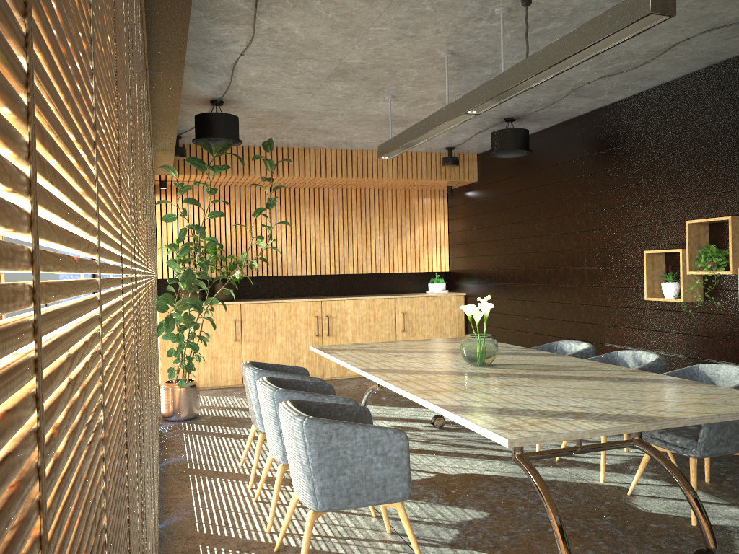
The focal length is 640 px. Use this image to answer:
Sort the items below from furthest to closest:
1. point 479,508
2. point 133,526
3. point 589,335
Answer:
1. point 589,335
2. point 479,508
3. point 133,526

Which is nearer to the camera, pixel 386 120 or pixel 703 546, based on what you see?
pixel 703 546

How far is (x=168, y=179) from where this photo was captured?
362 inches

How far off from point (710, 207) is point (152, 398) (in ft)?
16.9

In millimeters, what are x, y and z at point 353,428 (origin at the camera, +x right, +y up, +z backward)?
(-82, -804, -3389)

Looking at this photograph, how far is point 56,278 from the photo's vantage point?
16.5 m

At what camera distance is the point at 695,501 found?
3538 mm

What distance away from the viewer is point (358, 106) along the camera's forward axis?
702cm

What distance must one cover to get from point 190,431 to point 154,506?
3.97 metres

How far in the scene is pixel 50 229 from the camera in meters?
0.35

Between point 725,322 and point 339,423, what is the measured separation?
415 cm

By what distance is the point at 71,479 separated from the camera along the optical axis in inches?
15.8

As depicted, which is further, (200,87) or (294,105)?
(294,105)

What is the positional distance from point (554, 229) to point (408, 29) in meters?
4.19

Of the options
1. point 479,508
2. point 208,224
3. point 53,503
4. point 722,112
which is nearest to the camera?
point 53,503

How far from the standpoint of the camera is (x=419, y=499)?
470 cm

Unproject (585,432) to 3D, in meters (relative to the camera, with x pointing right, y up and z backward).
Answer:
(1.00, -0.72, -2.96)

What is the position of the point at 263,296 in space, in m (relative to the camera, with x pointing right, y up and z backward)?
(-1.74, -0.32, -10.45)

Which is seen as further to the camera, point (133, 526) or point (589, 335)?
point (589, 335)

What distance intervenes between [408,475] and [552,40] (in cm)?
361

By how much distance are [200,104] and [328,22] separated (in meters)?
2.62

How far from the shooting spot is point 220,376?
9.45m

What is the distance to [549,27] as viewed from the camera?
15.8ft
